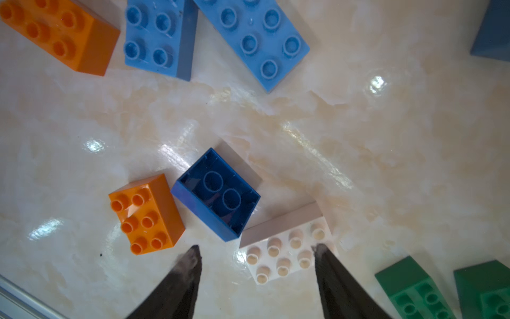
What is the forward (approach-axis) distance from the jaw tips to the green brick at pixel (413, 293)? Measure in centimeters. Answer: 1.2 cm
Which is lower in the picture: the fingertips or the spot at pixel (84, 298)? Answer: the spot at pixel (84, 298)
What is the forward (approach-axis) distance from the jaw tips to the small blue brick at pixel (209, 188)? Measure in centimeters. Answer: 3.1 cm
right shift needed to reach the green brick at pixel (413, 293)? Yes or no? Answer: yes
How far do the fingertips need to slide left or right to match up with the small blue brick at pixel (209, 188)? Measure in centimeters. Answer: left by 2.9 cm
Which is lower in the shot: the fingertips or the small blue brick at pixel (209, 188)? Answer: the fingertips
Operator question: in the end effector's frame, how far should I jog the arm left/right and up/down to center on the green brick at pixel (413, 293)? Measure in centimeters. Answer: right by 11.3 cm, then down by 5.1 cm
